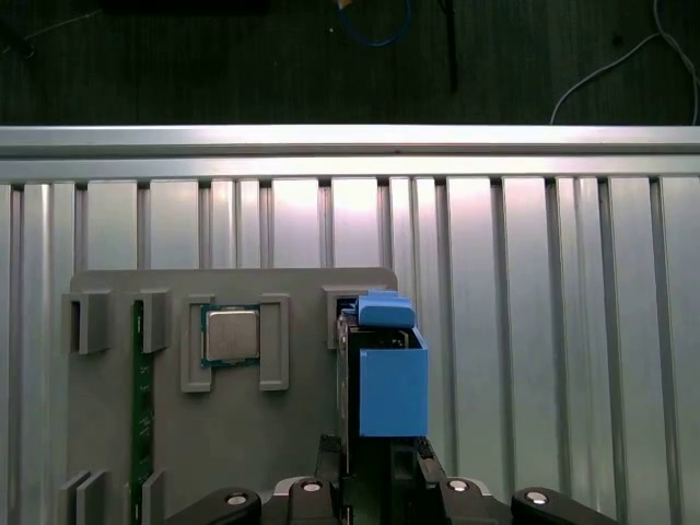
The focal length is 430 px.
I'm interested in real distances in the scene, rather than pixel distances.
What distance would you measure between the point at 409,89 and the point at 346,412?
1.159 metres

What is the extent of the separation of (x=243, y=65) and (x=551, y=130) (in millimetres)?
1008

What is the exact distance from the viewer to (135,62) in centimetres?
109.4

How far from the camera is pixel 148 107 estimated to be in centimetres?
109.0

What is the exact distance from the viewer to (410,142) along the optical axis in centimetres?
29.7

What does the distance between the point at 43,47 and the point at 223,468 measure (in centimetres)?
126.2

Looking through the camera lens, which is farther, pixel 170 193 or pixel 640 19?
pixel 640 19

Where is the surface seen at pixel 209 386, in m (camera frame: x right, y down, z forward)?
(-0.086, 0.073, 0.263)

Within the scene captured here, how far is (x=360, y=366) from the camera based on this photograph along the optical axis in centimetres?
11.9

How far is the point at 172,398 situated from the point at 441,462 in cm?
18.0

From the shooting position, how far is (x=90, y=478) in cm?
25.4

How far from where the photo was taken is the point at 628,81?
3.983ft

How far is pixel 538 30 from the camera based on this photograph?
1.198m

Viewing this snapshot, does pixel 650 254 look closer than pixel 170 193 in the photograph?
No

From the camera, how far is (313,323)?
0.915 feet

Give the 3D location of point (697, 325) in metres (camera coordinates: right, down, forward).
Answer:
(0.252, 0.042, 0.311)

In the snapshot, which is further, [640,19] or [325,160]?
[640,19]

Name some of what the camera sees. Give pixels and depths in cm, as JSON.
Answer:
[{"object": "green memory stick", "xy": [136, 404], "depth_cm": 24.5}, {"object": "processor chip", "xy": [230, 334], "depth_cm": 26.5}]
